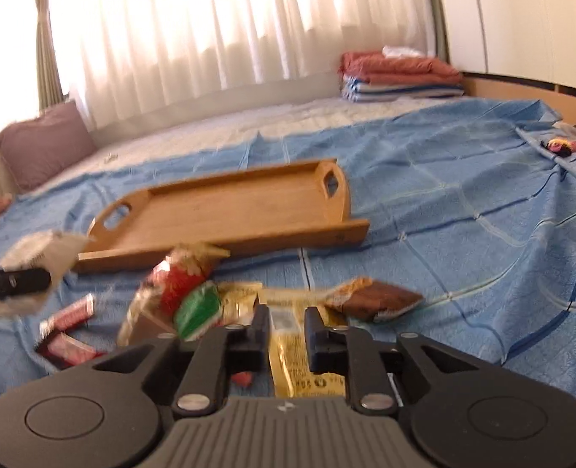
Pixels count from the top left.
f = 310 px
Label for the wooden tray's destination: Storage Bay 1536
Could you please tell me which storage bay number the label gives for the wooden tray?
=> Storage Bay 1536
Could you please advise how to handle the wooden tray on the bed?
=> Hold it by the cut-out handles at its ends and keep it level as you lift it.
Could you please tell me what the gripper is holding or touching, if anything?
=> The gripper's black fingers are at a yellow packet, which appears to be between them.
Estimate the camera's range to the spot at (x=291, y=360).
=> 18 cm
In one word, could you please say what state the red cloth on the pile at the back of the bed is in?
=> Folded
